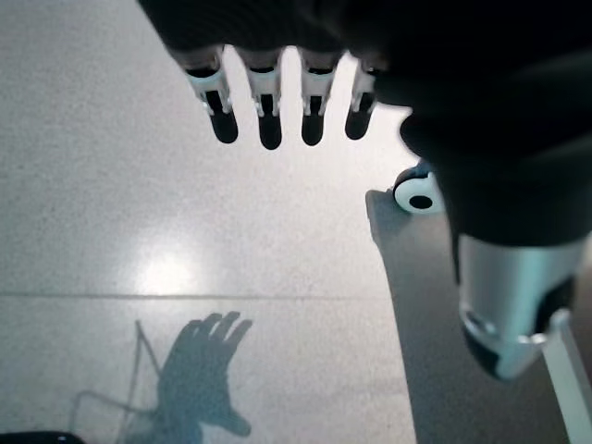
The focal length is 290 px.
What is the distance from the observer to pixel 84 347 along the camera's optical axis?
336 millimetres

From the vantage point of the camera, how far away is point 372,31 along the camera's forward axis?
0.059 meters

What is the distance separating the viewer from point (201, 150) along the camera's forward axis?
49.6 centimetres

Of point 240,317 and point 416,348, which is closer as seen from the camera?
point 240,317

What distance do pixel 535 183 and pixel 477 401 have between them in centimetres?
64.6

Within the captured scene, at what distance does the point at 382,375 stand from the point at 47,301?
1.584 ft

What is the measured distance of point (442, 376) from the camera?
53.3cm

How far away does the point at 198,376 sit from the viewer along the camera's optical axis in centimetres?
37.3

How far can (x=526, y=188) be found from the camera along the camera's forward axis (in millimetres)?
64

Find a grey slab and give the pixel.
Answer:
(436, 304)

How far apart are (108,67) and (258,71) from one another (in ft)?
1.515

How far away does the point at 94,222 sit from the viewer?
15.27 inches

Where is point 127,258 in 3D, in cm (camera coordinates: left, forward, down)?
(23.2, 38.8, 3.0)

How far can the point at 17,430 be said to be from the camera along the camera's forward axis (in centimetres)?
28.3

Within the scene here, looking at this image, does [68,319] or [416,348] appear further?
[416,348]

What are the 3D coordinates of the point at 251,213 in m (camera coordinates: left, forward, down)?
(0.085, 0.493, -0.039)

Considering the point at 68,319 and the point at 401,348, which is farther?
the point at 401,348

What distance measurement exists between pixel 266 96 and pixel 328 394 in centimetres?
41.5
